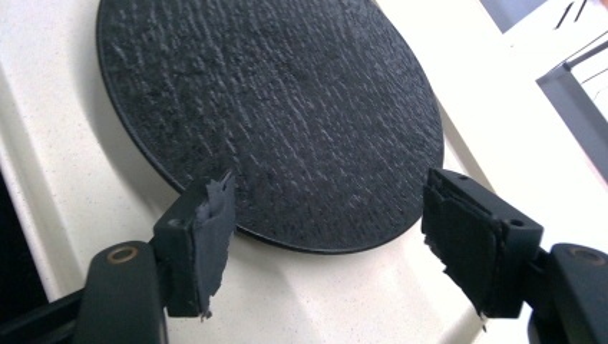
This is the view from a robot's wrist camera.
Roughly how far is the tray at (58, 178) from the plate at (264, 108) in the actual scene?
~100 millimetres
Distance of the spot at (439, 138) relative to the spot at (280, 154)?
~119 millimetres
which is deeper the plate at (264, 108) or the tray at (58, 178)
the plate
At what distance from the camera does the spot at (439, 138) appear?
~216 millimetres
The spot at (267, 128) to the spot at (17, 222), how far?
~109 millimetres
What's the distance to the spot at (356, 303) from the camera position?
~163 millimetres
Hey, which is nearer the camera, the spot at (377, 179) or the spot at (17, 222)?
the spot at (17, 222)
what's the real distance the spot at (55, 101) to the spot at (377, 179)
~164 millimetres
